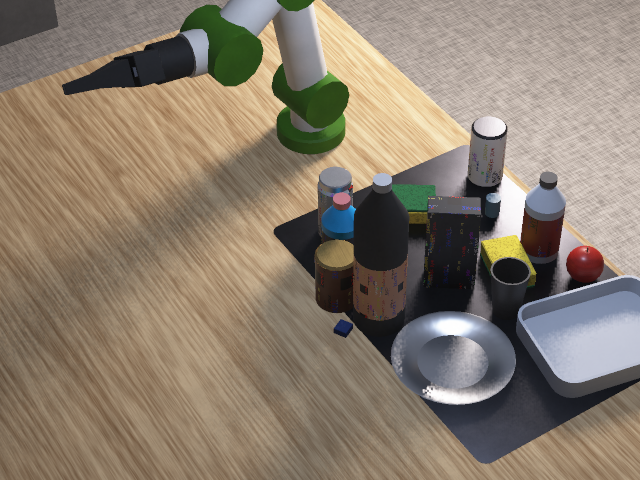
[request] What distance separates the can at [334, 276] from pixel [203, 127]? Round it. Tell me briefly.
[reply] Roughly 0.6 m.
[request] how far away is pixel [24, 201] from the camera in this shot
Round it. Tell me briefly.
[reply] It's 2.6 m away.
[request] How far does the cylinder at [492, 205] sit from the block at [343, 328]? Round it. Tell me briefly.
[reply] I get 0.4 m.
